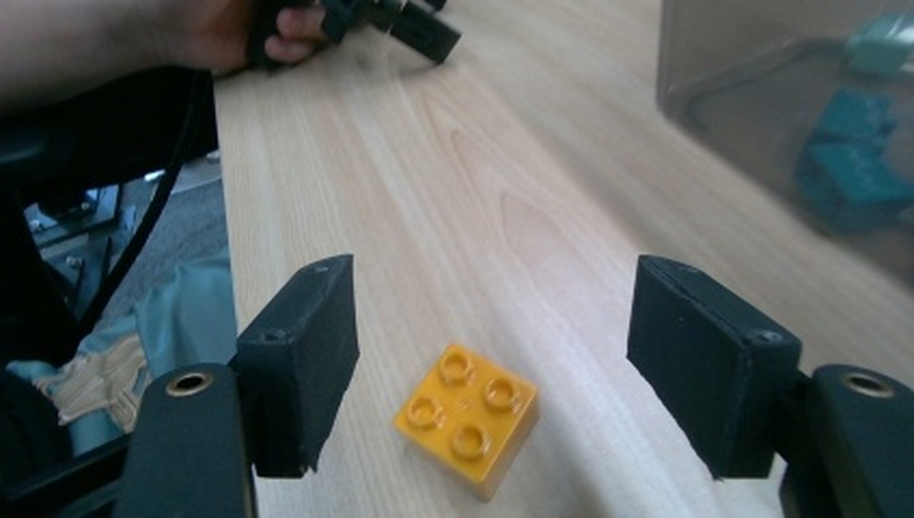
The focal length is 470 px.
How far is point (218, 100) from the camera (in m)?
0.324
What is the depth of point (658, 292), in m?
0.090
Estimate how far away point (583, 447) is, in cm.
14.1
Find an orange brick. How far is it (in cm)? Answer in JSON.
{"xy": [466, 417], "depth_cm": 13.3}
